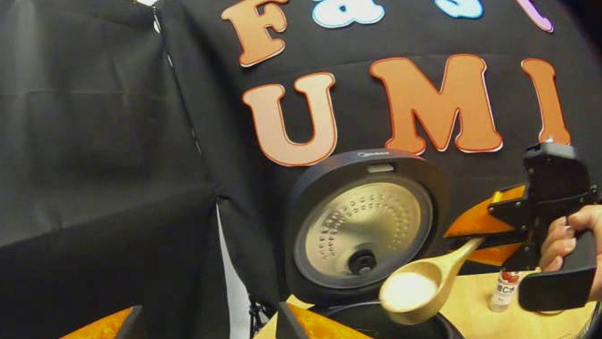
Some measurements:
Looking through the camera, the rice cooker located at (x=370, y=241) is about 387 millimeters away.
The 3D distance between the spot at (x=252, y=175) and the spot at (x=228, y=14) comes to 728 millimeters.
The z-distance from the camera to the spot at (x=142, y=8) is 974 millimeters.
The 3D distance between the rice cooker located at (x=370, y=241) and the spot at (x=272, y=36) comes to 826 millimeters.
